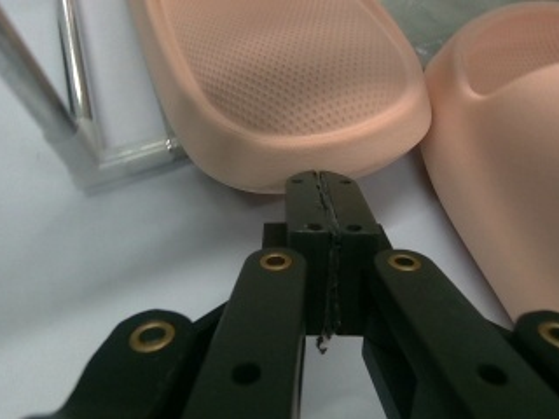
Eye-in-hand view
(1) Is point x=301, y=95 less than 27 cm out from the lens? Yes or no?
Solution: yes
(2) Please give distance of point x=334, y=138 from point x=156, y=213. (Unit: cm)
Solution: roughly 7.3 cm
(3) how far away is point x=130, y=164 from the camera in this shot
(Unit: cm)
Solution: roughly 14.3 cm
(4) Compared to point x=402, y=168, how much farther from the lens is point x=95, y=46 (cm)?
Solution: roughly 3.7 cm
